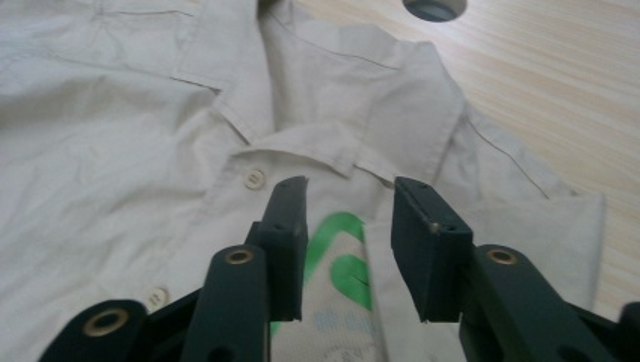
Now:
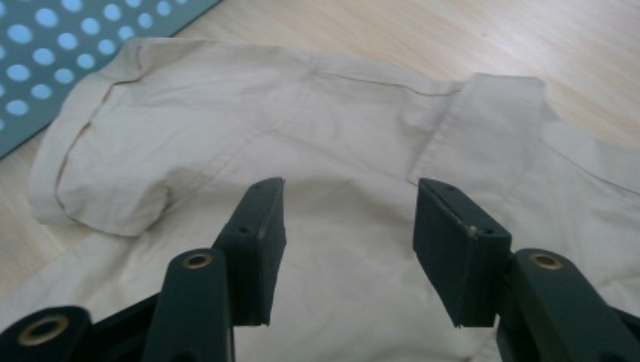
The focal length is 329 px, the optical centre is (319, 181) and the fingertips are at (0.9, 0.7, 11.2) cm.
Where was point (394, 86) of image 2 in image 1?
[170, 13]
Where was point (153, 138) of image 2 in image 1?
out of view
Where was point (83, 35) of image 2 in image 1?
out of view
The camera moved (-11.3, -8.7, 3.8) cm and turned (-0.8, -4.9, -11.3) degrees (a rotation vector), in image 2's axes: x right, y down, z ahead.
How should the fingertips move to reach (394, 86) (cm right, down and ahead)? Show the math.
Match in image 1: (170, 13)
Lens distortion: small
Corrected for the turn = (170, 13) rotated by (0.8, 4.9, 11.3) degrees = (236, -10)
Shift in x = 236 - 394 = -158 px
Pixels from centre = 236 - 319 = -83 px
Depth = (focal length × move right - pixels from centre × move ahead) / shift = (329 × (-11.3) - (-83) × 3.8) / (-158) = (-3717.7 - (-315.4)) / (-158) = -3402.3 / (-158) = 21.5 cm
Right of the camera = (x - centre x) × depth / focal length = (394 - 319) × 21.5 / 329 = 4.9 cm
Down from the camera = (y - centre y) × depth / focal length = (86 - 181) × 21.5 / 329 = -6.2 cm
From the fingertips = (right, down, depth) - fingertips = (4.9, -6.2, 21.5) - (0.9, 0.7, 11.2) = (4.0, -6.9, 10.3) cm
Between the fingers? no
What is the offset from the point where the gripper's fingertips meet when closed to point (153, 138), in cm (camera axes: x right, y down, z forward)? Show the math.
Match in image 1: out of view, so can't triangulate
Estimated depth ≈ 16.3 cm
Right of the camera = (x - centre x) × depth / focal length = (153 - 319) × 16.3 / 329 = -8.2 cm
Down from the camera = (y - centre y) × depth / focal length = (138 - 181) × 16.3 / 329 = -2.1 cm
From the fingertips = (right, down, depth) - fingertips = (-8.2, -2.1, 16.3) - (0.9, 0.7, 11.2) = (-9.1, -2.8, 5.1) cm
Between the fingers? no
